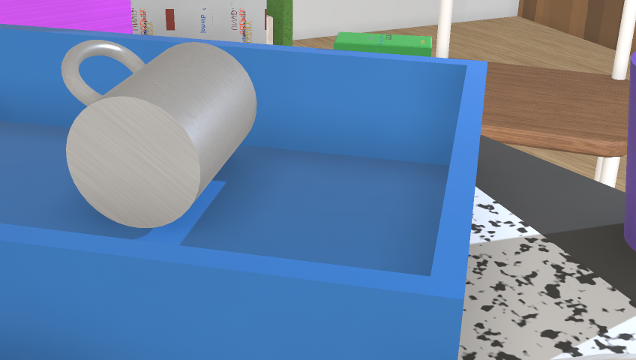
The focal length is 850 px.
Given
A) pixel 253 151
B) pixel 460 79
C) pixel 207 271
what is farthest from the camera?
pixel 253 151

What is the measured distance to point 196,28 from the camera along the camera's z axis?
616 millimetres

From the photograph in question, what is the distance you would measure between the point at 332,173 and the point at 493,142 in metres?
0.141

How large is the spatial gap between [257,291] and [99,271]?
62 mm

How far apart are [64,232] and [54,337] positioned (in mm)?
44

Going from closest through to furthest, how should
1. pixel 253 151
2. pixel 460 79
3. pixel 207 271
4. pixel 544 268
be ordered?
pixel 207 271 < pixel 544 268 < pixel 460 79 < pixel 253 151

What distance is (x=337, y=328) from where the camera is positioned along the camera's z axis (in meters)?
0.310

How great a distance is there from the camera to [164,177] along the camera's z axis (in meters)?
0.474

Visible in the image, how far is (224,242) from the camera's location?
477 mm

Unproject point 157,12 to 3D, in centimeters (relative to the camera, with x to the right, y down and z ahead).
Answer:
(-11.5, -12.0, 60.8)

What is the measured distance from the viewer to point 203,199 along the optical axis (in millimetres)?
528

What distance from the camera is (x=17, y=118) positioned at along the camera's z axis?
2.103 ft

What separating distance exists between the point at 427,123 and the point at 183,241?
0.634ft

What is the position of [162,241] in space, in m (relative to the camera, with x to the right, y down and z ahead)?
(-0.088, 0.035, 0.476)

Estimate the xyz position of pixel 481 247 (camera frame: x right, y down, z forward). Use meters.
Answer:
(0.094, 0.039, 0.484)

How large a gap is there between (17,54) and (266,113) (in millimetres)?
190

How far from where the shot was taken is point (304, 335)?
0.315 meters

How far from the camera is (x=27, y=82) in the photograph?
2.056 feet

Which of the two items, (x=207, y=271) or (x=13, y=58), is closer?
(x=207, y=271)

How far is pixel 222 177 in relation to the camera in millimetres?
558

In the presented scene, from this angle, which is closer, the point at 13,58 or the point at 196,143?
the point at 196,143

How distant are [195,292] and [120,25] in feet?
1.959
